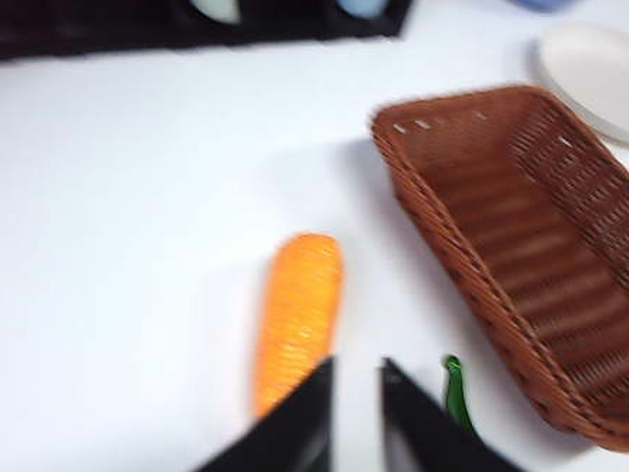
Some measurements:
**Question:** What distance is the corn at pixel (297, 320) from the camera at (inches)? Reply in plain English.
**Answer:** From the lens, the corn at pixel (297, 320) is about 14.7 in away.

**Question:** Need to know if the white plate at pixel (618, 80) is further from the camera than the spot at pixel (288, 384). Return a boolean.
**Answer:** True

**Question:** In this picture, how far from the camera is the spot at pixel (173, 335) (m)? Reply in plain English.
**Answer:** The camera sees the spot at pixel (173, 335) at a depth of 0.408 m.

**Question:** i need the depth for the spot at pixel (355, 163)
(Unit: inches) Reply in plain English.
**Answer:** From the viewpoint of this photo, the spot at pixel (355, 163) is 21.3 in away.

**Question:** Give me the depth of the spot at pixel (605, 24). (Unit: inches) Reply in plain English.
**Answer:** Looking through the camera, the spot at pixel (605, 24) is about 31.4 in away.

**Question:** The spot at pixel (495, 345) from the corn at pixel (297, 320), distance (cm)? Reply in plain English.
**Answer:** Straight-line distance, the spot at pixel (495, 345) to the corn at pixel (297, 320): 14.1 cm.

